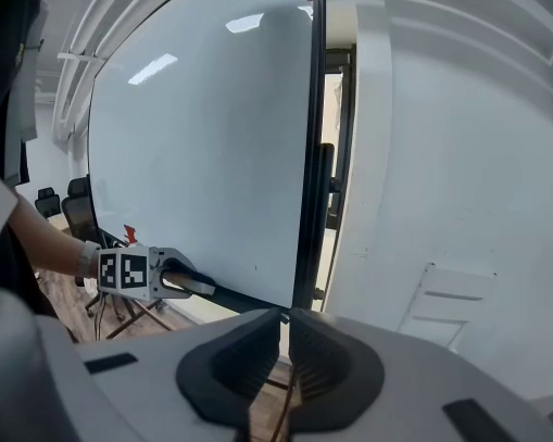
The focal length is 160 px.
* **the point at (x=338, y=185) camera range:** 22.4 cm
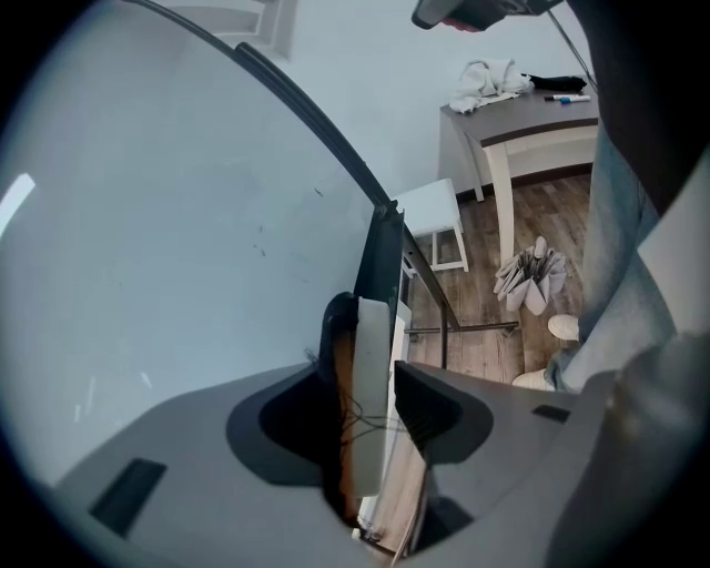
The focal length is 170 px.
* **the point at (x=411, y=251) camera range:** 35.2 cm
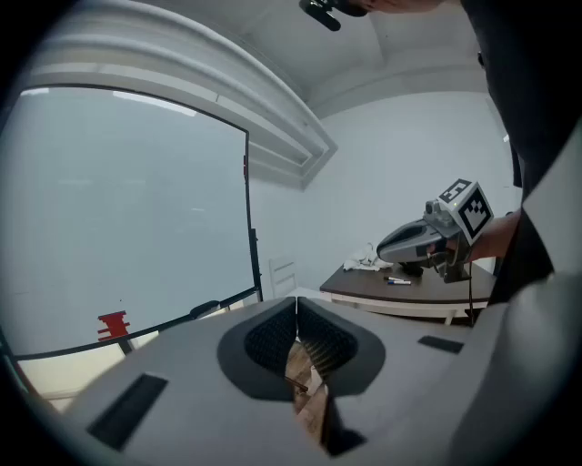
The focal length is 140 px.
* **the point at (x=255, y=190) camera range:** 117.6 cm
